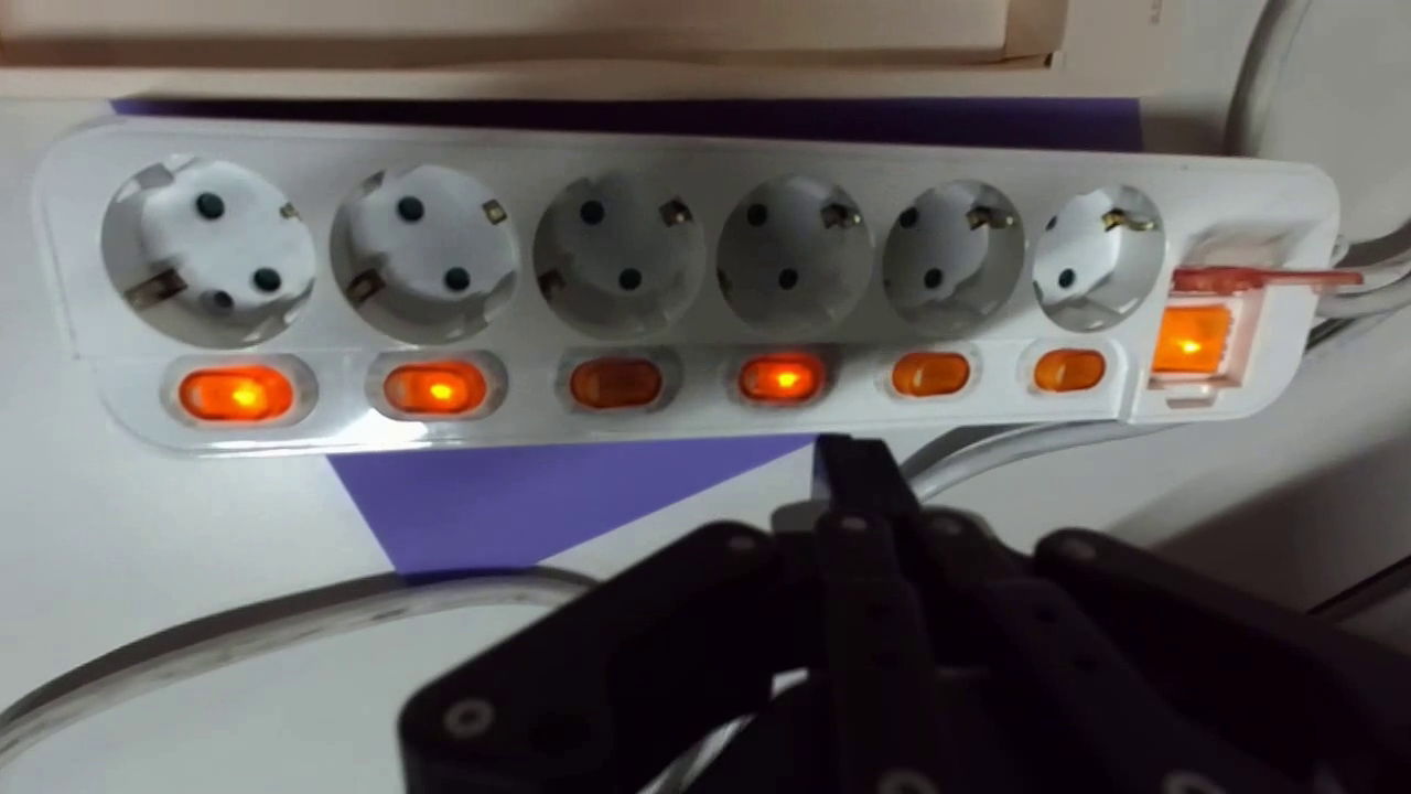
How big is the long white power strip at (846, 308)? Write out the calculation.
True size ≈ 31.1 cm
Edge pixels: (54, 281), (1309, 325)
Apparent size = √((1309 - 54)² + (325 - 281)²) = 1256 px
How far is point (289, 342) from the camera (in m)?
0.175
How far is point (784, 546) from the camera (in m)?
0.129
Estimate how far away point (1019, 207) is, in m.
0.201
